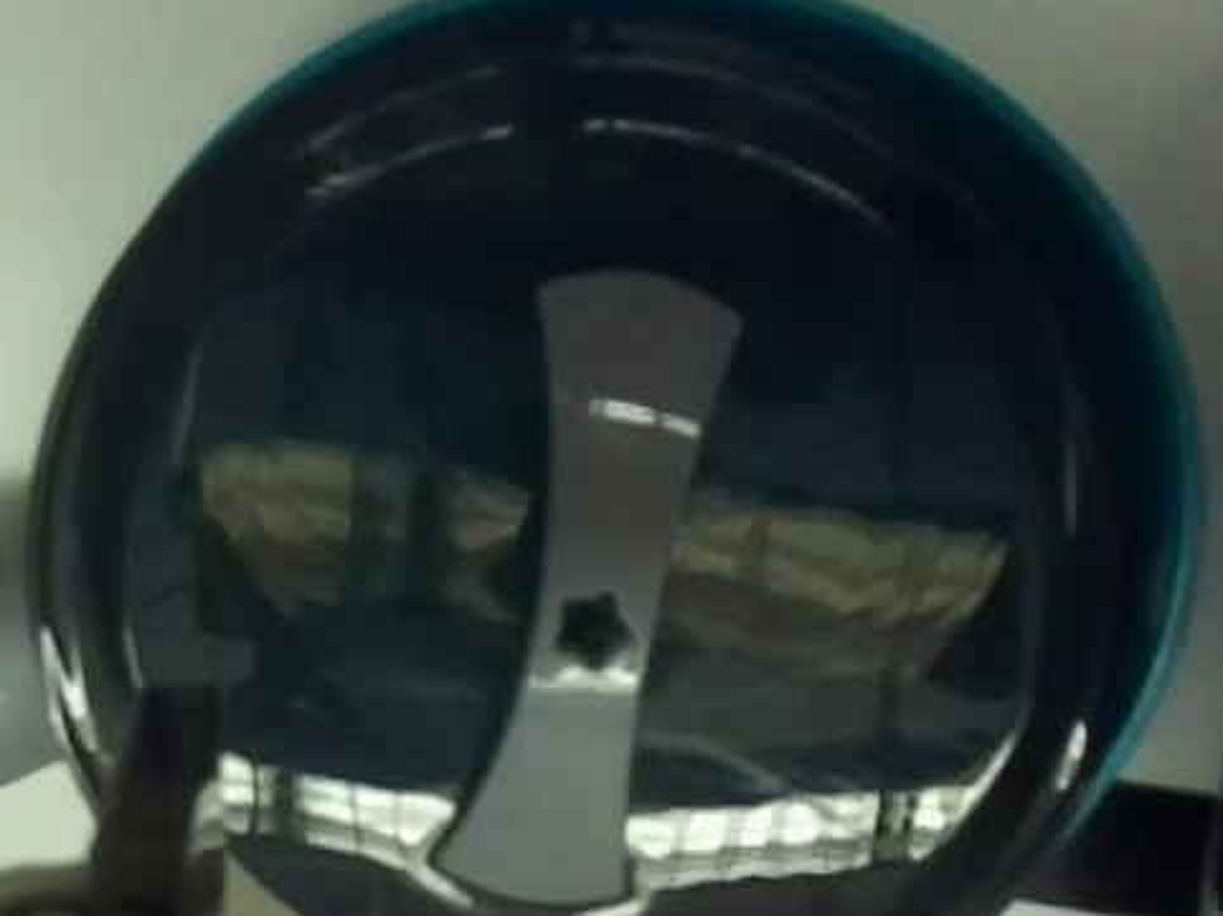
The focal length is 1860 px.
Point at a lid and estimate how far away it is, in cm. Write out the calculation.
Position in the image: (612, 556)
Endpoints: (77, 761), (1059, 327)
Apparent size = √((1059 - 77)² + (761 - 327)²) = 1074 px
Real size ≈ 11.0 cm
Depth = focal length · real size / apparent size = 1860 · 11.0 / 1074 = 19.1 cm
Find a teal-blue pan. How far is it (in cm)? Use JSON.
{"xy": [1178, 430], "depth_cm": 17.8}
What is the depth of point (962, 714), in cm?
18.6
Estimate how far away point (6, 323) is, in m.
0.22
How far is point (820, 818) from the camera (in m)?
0.19
